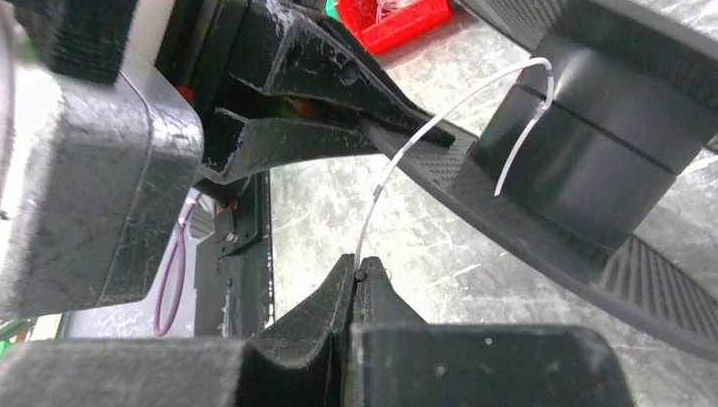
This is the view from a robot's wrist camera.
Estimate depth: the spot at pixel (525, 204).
approx. 0.171 m
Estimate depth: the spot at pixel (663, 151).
approx. 0.154 m
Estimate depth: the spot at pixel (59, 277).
approx. 0.080 m
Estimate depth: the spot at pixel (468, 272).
approx. 0.343 m
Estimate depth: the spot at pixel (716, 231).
approx. 0.257 m
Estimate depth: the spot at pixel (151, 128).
approx. 0.076 m
